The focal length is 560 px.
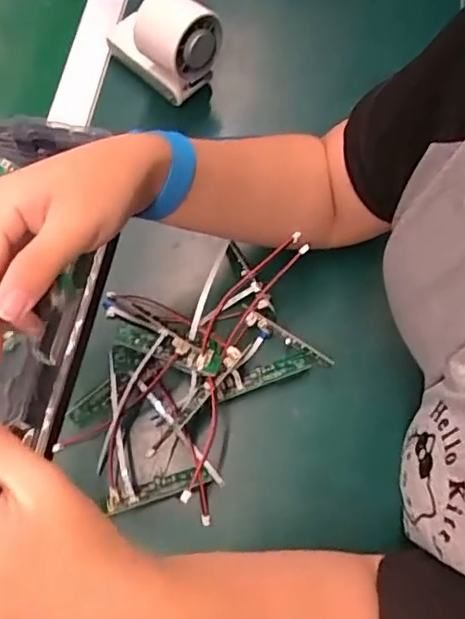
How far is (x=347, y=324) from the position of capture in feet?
1.46

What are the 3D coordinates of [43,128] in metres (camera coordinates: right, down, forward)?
(-0.160, -0.154, 0.459)

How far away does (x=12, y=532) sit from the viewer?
19.1 centimetres

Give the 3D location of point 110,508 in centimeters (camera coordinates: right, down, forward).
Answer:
(-8.8, 14.4, 40.2)

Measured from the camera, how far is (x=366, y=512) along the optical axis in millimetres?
389

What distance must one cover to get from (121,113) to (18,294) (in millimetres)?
345

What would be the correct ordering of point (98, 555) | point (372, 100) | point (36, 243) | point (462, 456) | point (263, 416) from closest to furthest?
point (98, 555) < point (36, 243) < point (462, 456) < point (372, 100) < point (263, 416)

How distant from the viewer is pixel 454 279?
13.08 inches

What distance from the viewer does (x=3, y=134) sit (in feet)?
1.55

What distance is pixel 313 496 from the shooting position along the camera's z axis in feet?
1.31

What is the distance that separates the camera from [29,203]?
0.825 feet

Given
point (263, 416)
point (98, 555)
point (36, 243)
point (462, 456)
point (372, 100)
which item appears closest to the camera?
point (98, 555)

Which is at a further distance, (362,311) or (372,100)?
(362,311)

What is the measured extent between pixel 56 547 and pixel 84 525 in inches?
0.60

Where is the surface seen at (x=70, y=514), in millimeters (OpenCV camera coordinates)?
(-62, 79, 213)

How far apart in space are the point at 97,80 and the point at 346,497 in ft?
1.48

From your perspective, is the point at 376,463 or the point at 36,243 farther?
the point at 376,463

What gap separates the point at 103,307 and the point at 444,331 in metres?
0.27

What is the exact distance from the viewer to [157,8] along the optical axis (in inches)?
18.68

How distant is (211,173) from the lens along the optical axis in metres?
0.34

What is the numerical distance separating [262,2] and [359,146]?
1.019ft

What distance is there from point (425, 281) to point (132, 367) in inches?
8.60

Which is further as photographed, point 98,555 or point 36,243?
point 36,243
